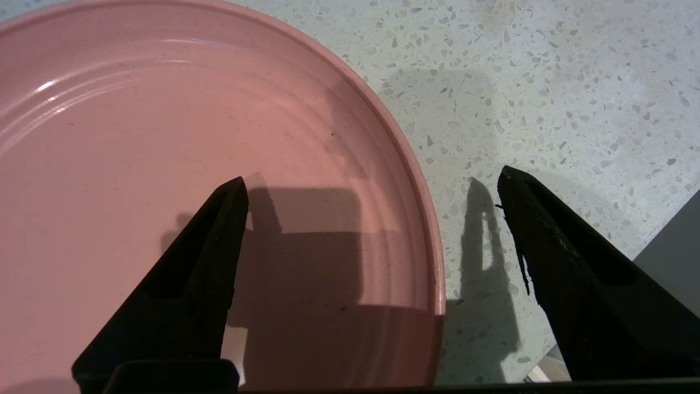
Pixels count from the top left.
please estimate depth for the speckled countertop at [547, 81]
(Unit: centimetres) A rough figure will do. It's roughly 15 centimetres from the lens.
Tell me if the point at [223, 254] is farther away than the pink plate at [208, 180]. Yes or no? no
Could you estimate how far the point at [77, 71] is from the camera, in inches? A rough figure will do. Close to 5 inches.
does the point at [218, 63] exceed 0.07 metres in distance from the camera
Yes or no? yes
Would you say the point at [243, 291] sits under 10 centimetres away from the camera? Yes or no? no
